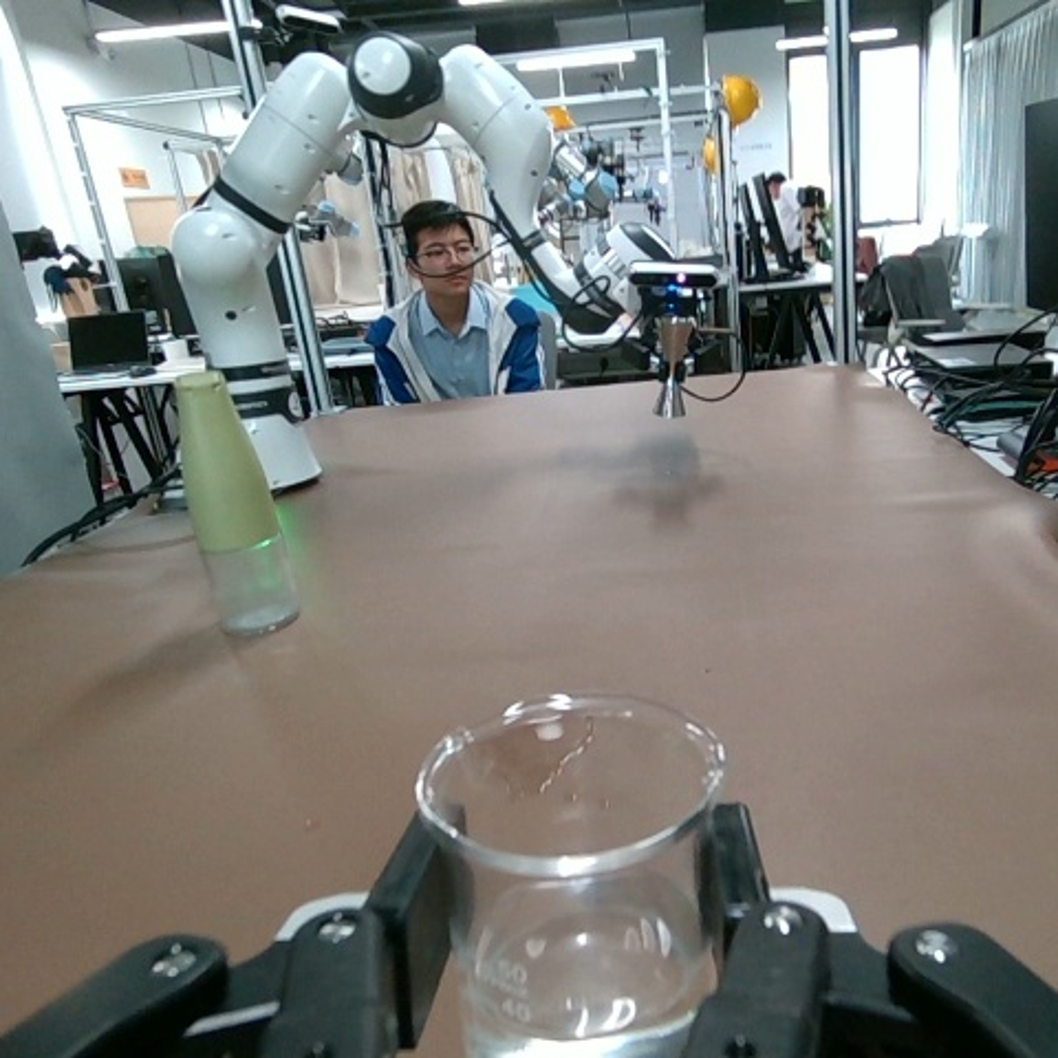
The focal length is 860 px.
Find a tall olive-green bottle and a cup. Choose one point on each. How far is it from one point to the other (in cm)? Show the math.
Tall olive-green bottle: pixel (225, 483), depth ≈ 74.0 cm
Cup: pixel (569, 810), depth ≈ 16.9 cm
Offset in the image plane ≈ 36.0 cm
Depth offset = 74.0 − 16.9 = 57.1 cm
Distance = √(offset in the image plane² + depth offset²) = √(36.0² + 57.1²) = 67.5 cm
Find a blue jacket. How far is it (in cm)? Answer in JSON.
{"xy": [514, 331], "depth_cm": 232.6}
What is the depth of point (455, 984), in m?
0.397
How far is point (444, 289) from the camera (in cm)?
218.1
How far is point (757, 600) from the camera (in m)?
0.760
